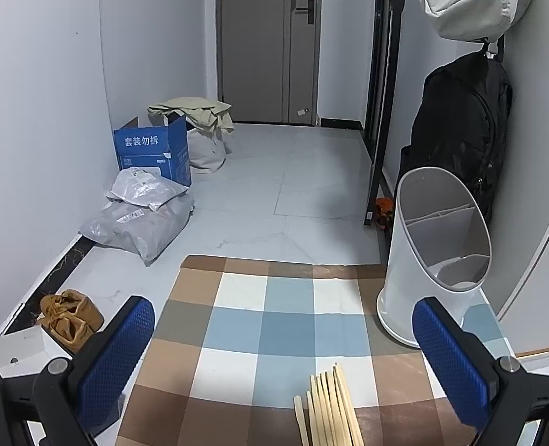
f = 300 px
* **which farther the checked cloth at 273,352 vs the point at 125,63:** The point at 125,63
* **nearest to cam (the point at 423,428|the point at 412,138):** The point at 423,428
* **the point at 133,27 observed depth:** 1168mm
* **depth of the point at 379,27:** 1700mm
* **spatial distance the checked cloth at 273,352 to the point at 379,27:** 2171mm
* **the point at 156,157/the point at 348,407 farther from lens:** The point at 156,157
